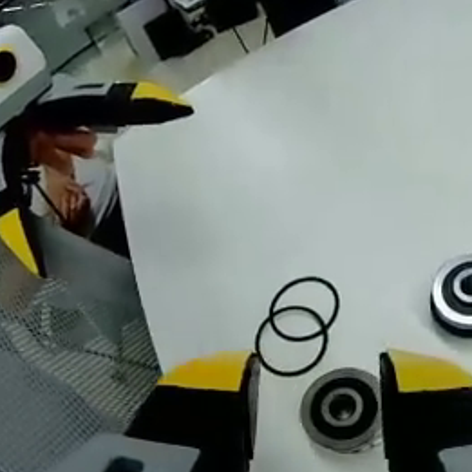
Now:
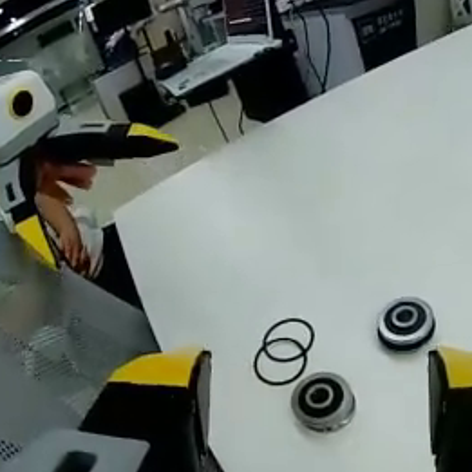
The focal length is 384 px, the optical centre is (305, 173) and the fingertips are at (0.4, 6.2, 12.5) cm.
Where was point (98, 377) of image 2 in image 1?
[88, 347]
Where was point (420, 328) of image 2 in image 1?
out of view
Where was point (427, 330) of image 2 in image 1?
out of view
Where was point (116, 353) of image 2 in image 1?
[105, 317]
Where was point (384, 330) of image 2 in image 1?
[441, 304]
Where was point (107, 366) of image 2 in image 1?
[98, 334]
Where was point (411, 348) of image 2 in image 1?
out of view
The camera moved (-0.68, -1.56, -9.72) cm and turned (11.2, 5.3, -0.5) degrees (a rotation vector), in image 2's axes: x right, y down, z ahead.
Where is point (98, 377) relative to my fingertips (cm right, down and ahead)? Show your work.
Same point in image 1: (88, 347)
Lens distortion: too large to triangulate
Estimated depth: about 25.5 cm
Right of the camera: about -17.3 cm
Down from the camera: about 17.1 cm
From the fingertips = (right, down, depth) - fingertips = (-17.3, 17.1, 25.5) - (0.4, 6.2, 12.5) = (-17.7, 10.9, 13.0) cm
If I closed now, would that point be between the fingertips? no
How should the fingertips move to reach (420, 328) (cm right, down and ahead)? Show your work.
Same point in image 1: out of view, so can't triangulate
Estimated depth: about 25.0 cm
Right of the camera: about 8.2 cm
Down from the camera: about 11.0 cm
From the fingertips = (right, down, depth) - fingertips = (8.2, 11.0, 25.0) - (0.4, 6.2, 12.5) = (7.8, 4.8, 12.5) cm
If I closed now, would that point be between the fingertips? no
